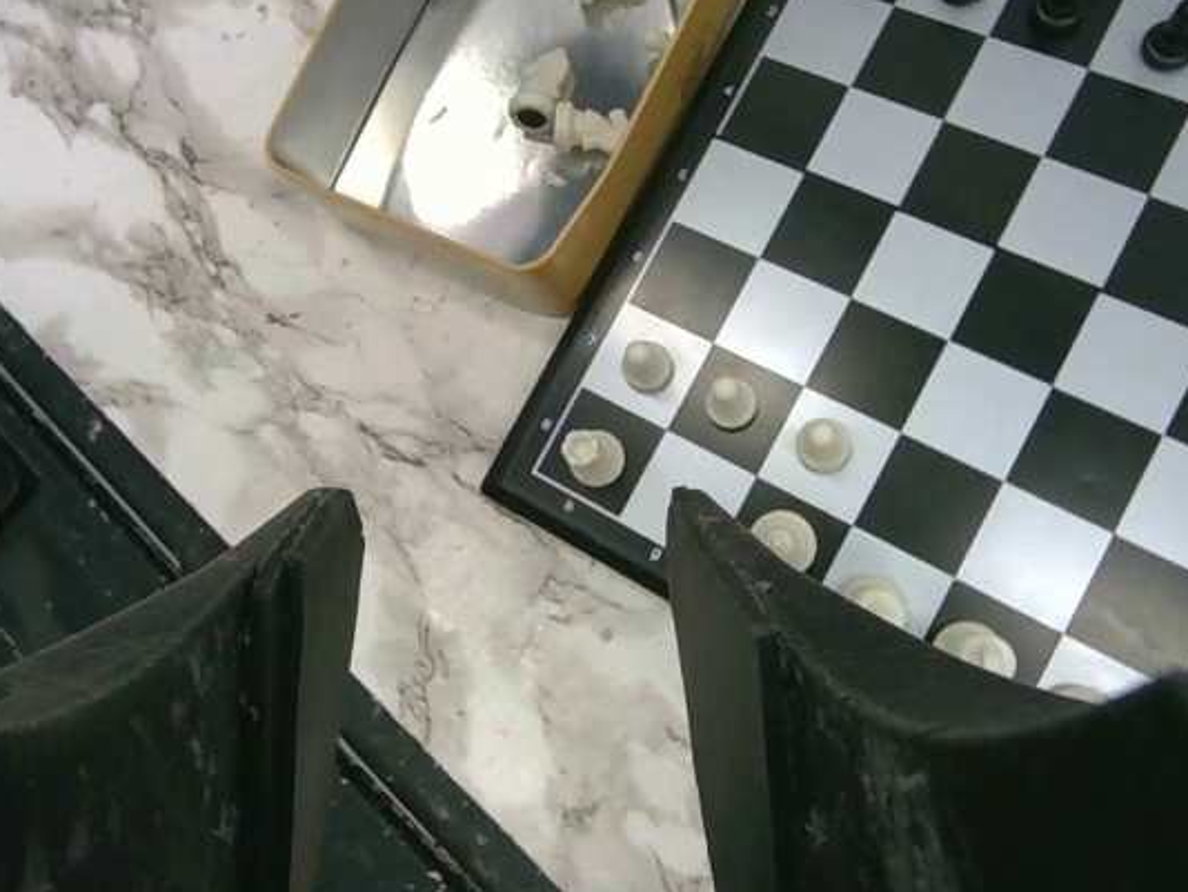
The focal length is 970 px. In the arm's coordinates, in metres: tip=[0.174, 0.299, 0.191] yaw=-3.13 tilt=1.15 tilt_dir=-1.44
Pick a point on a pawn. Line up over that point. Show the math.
Pawn: pixel (1171, 47)
Where the gripper would land: (661, 581)
Offset right in the picture ≈ 0.160 m
Offset up in the picture ≈ 0.149 m
Picture right, in the arm's axes = (cos(yaw), sin(yaw)) = (cos(-3.13), sin(-3.13)) = (-1.000, -0.012)
Picture up, in the arm's axes = (-sin(yaw), cos(yaw)) = (0.012, -1.000)
Move = offset right * picture right + offset up * picture up = 0.160 * (-1.000, -0.012) + 0.149 * (0.012, -1.000) = (-0.158, -0.151) m
Goal = tip + move = (0.174, 0.299) + (-0.158, -0.151) = (0.016, 0.148) m
Distance to move = sqrt((-0.158)^2 + (-0.151)^2) = 0.219 m
Lined up already (within 0.02 m)? 0.219 >= 0.02, so no
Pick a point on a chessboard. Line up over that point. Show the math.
Chessboard: pixel (1053, 236)
Where the gripper would land: (661, 581)
Offset right in the picture ≈ 0.123 m
Offset up in the picture ≈ 0.097 m
Picture right, in the arm's axes = (cos(yaw), sin(yaw)) = (cos(-3.13), sin(-3.13)) = (-1.000, -0.012)
Picture up, in the arm's axes = (-sin(yaw), cos(yaw)) = (0.012, -1.000)
Move = offset right * picture right + offset up * picture up = 0.123 * (-1.000, -0.012) + 0.097 * (0.012, -1.000) = (-0.122, -0.098) m
Goal = tip + move = (0.174, 0.299) + (-0.122, -0.098) = (0.052, 0.201) m
Distance to move = sqrt((-0.122)^2 + (-0.098)^2) = 0.156 m
Lined up already (within 0.02 m)? 0.156 >= 0.02, so no
